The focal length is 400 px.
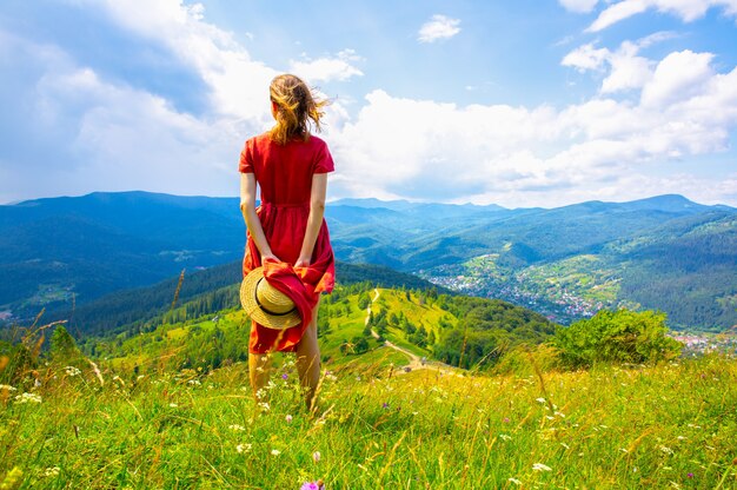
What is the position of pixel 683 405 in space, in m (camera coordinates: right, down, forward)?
(3.96, 2.02, 4.99)

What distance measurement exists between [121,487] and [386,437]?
1.86 meters

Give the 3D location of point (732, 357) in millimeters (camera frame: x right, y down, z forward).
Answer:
(6737, 2079, 7348)

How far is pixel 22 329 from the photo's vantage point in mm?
3973

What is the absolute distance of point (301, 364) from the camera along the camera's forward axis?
160 inches

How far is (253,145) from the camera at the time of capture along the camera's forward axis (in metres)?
4.35

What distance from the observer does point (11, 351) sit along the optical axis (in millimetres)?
4137

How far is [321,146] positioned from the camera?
4.36 m

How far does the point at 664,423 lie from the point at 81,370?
6.57m

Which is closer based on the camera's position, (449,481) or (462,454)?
(449,481)

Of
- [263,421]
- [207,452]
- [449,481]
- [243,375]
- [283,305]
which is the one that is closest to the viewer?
[449,481]

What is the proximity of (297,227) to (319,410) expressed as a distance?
1.87m

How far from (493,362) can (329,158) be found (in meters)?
3.39

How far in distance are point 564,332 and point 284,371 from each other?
27.2 meters

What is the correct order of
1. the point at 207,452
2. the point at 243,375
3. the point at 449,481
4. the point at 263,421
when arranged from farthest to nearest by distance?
the point at 243,375
the point at 263,421
the point at 207,452
the point at 449,481

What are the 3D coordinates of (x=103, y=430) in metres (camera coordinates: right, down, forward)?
(-1.93, 1.35, 2.89)

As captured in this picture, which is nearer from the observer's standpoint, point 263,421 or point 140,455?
point 140,455

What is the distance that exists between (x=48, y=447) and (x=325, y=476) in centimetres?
168

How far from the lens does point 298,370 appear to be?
13.4 ft

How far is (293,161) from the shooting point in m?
4.27

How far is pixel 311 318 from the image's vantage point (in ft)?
13.8

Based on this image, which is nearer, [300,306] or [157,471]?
[157,471]

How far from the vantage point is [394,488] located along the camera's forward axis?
230cm
